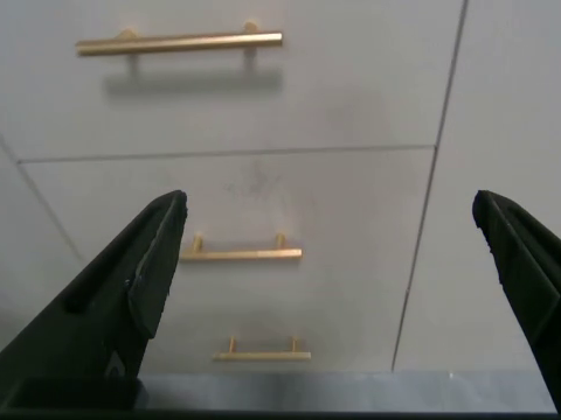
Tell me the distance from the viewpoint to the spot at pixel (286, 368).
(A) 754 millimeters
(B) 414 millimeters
A
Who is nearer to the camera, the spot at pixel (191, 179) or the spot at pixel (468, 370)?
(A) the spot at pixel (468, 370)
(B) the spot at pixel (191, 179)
B
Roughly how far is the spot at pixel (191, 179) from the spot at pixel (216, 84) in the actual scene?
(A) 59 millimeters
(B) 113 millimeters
B
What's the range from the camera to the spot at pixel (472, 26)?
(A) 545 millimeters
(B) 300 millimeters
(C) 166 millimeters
B
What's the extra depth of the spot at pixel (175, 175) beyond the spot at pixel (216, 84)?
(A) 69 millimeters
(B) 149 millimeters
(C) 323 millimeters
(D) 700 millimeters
A
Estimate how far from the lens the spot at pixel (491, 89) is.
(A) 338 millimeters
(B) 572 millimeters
A
